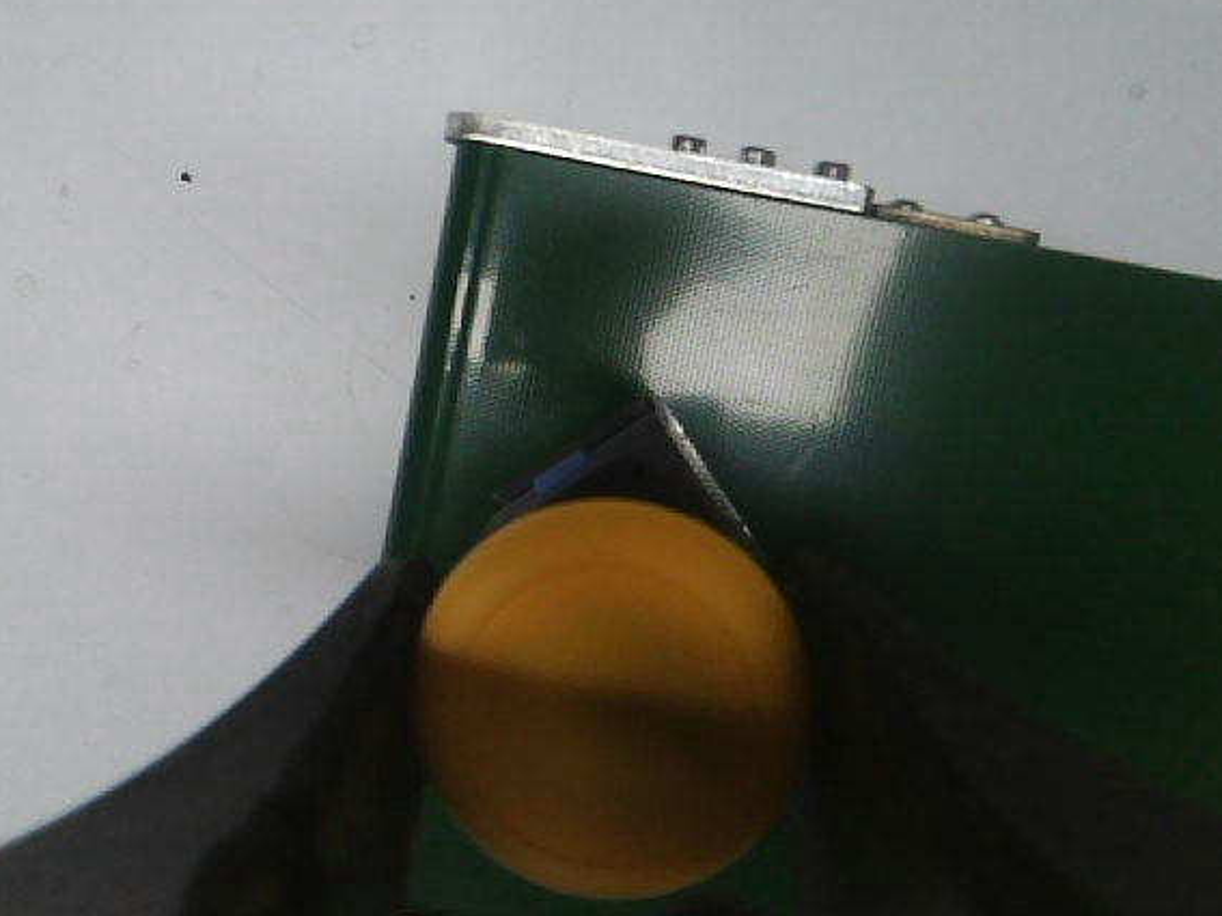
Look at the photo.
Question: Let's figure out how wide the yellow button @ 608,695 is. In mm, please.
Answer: about 39 mm

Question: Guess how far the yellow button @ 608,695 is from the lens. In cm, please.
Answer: about 10.3 cm

